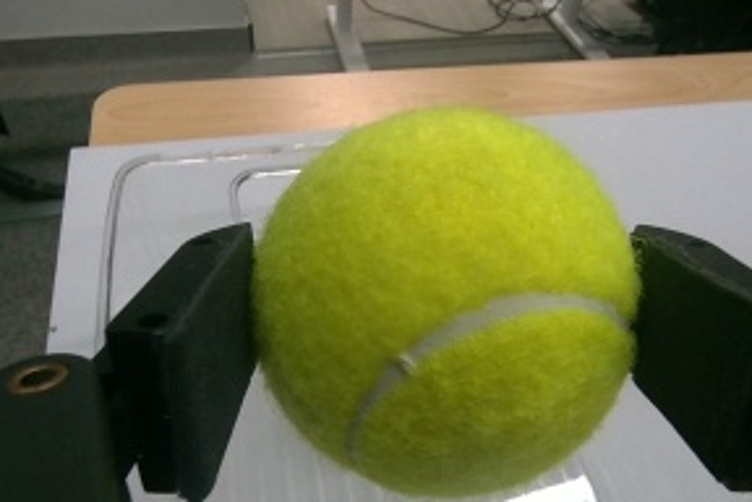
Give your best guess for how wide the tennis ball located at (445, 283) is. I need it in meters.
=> 0.055 m
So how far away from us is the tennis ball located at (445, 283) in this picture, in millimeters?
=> It's roughly 66 mm from the lens.
